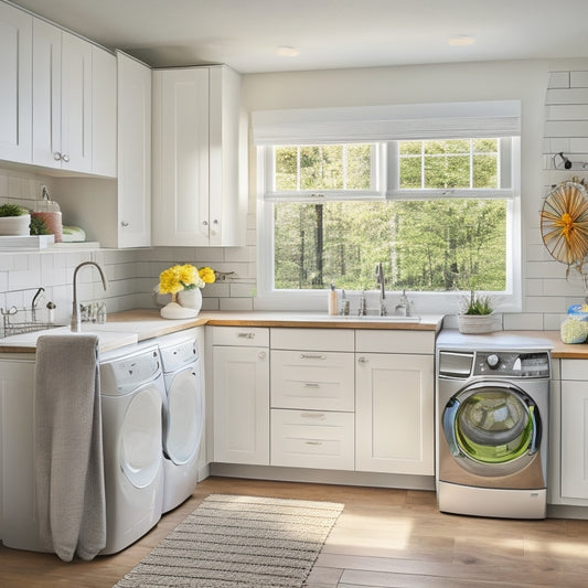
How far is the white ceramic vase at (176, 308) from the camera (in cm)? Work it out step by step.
Edge pixels: (159, 311), (198, 311)
Physical size ≈ 22.7 cm
Size in pixels = 198 - 159 = 39 px
Focal length ≈ 810 px
Distance = focal length * physical size / size in pixels = 810 * 22.7 / 39 = 471.5 cm
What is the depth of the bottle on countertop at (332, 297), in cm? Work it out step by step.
Edge pixels: (332, 284), (333, 315)
Physical size ≈ 19.3 cm
Size in pixels = sqrt((333 - 332)^2 + (315 - 284)^2) = 31 px
Distance = focal length * physical size / size in pixels = 810 * 19.3 / 31 = 504.3 cm
